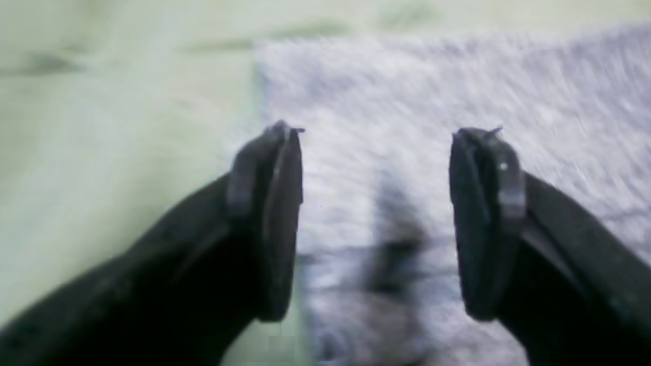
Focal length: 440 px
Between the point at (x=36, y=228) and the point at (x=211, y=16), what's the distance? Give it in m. 0.112
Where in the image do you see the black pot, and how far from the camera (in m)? no black pot visible
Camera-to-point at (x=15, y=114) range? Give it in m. 0.194
